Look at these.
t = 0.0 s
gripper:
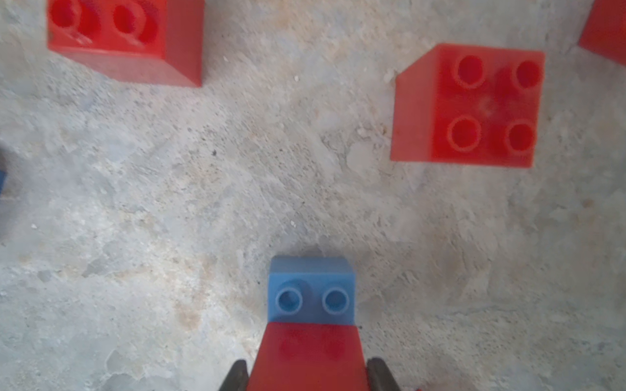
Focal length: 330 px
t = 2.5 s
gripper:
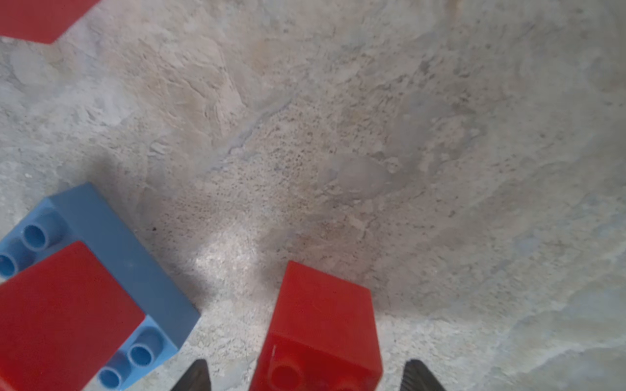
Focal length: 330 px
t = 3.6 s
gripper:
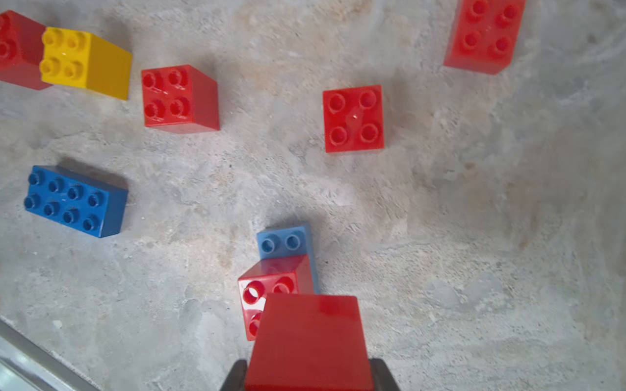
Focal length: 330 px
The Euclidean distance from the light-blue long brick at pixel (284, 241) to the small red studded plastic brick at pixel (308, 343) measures 113 mm.
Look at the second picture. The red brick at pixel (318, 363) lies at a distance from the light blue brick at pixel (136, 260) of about 74 mm.
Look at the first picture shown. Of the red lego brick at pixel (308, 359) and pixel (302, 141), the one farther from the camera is pixel (302, 141).
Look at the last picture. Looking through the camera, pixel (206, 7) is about 223 mm away.
